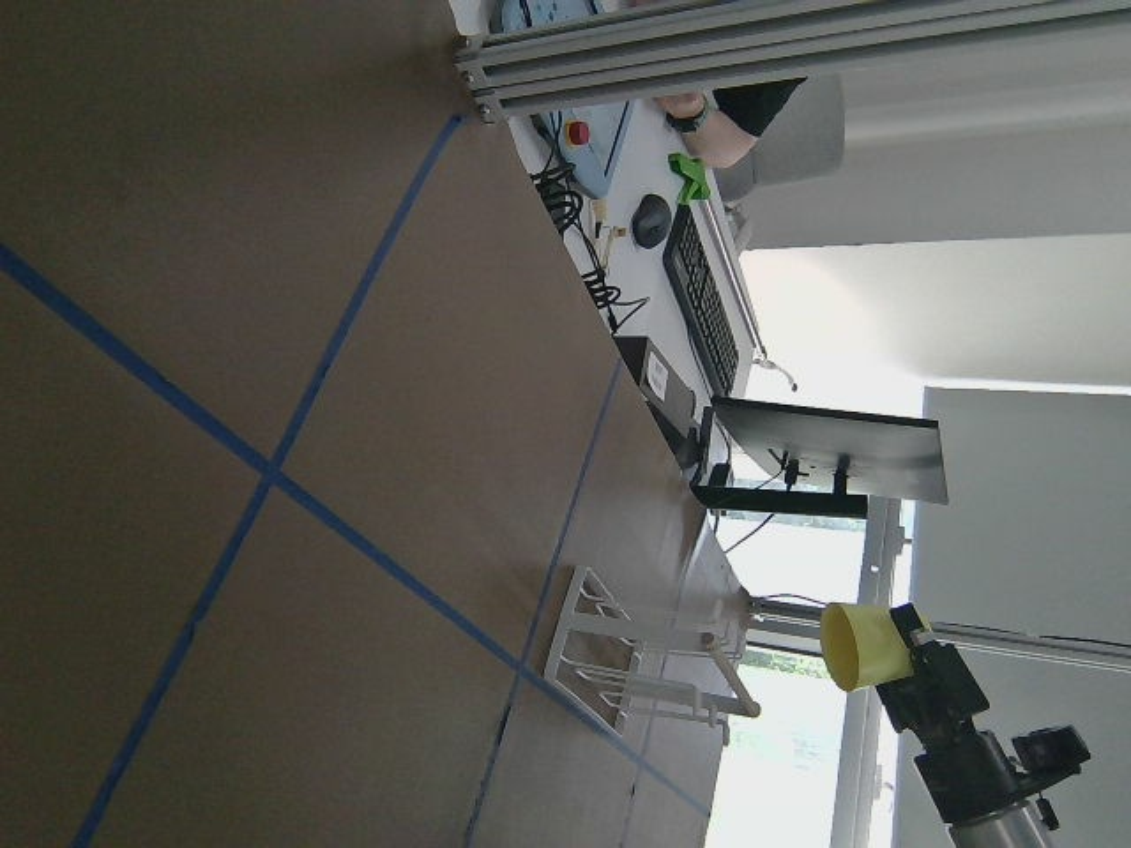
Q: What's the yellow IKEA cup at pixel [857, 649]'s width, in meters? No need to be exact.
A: 0.08 meters.
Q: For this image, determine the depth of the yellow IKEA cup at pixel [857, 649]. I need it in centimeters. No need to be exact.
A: 78 centimeters.
